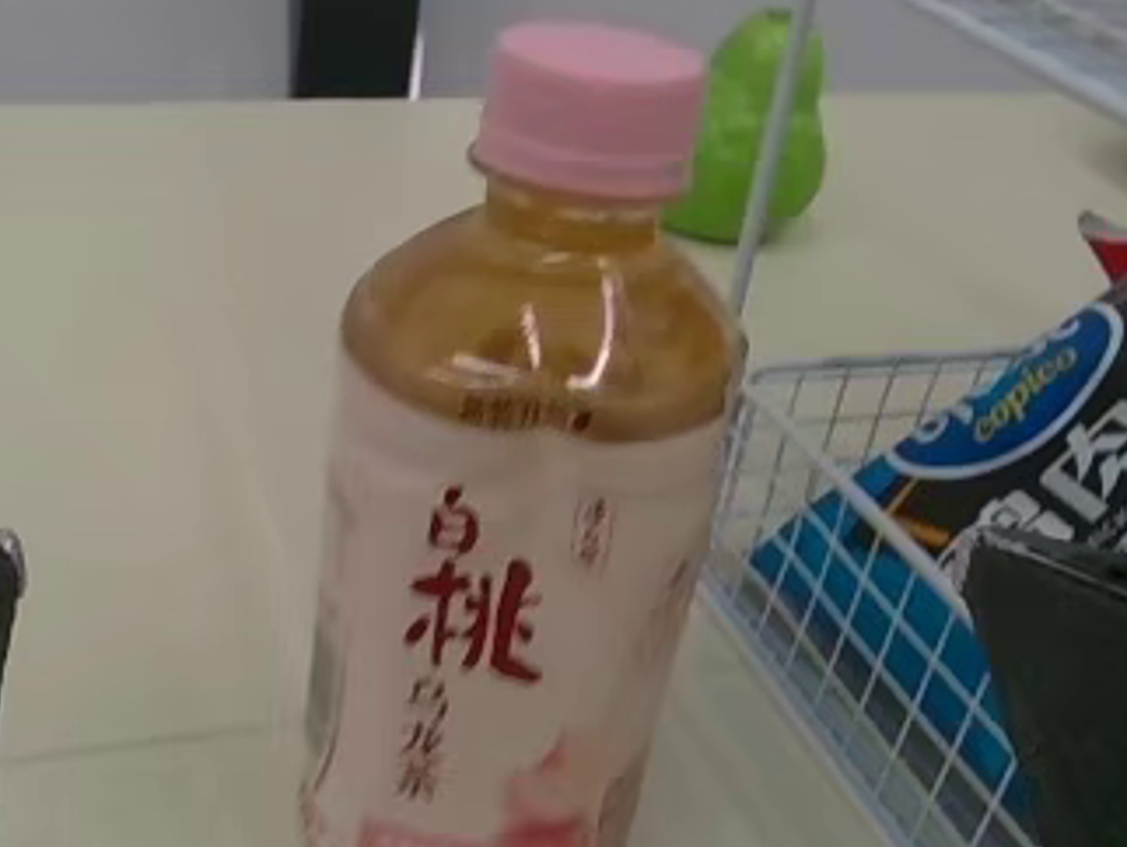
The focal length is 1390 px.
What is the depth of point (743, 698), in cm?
30.6
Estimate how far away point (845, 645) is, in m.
0.287
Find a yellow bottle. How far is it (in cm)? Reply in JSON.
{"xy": [540, 362], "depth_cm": 18.8}
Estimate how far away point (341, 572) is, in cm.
21.4
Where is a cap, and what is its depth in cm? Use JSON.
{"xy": [589, 106], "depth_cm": 18.2}
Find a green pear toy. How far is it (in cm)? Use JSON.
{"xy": [743, 71], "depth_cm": 49.4}
